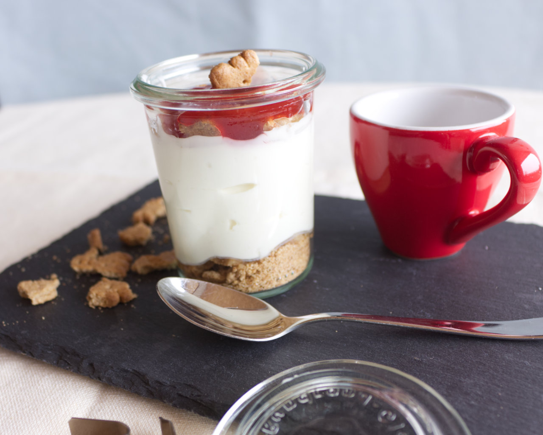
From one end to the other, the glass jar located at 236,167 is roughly 3.5 in.
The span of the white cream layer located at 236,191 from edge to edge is 2.1 in.
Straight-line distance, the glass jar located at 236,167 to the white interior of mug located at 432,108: 4.0 in.
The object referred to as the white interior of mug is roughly 2.7 in long.
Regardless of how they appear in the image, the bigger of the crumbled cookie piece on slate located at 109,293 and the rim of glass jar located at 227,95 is the rim of glass jar.
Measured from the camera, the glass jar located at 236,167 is 10.7 in away.
